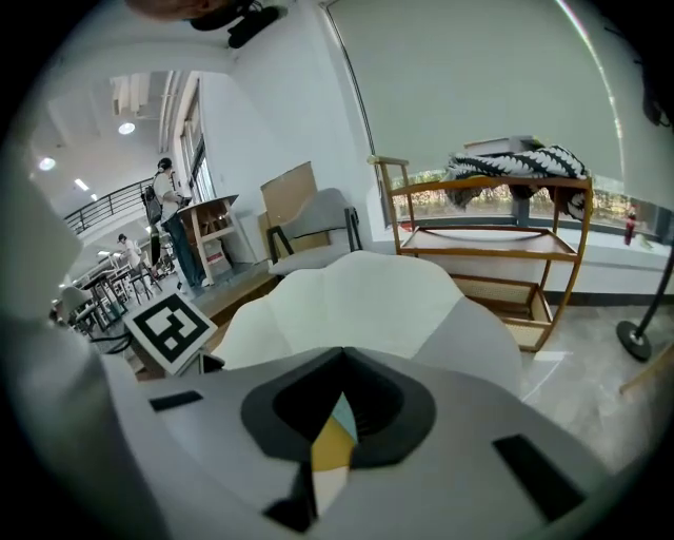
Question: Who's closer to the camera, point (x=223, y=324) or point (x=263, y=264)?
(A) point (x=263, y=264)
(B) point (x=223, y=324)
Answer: (B)

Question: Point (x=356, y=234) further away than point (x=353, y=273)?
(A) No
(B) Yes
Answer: (B)

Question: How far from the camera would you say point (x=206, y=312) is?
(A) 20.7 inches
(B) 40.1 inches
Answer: (B)

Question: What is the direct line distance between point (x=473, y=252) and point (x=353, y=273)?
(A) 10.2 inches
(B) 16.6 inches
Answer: (B)

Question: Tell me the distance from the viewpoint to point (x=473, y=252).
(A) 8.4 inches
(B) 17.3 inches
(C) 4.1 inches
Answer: (B)

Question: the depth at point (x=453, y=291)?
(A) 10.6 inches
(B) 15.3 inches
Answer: (B)

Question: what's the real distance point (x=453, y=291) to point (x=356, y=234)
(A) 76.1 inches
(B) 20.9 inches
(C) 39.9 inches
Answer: (B)

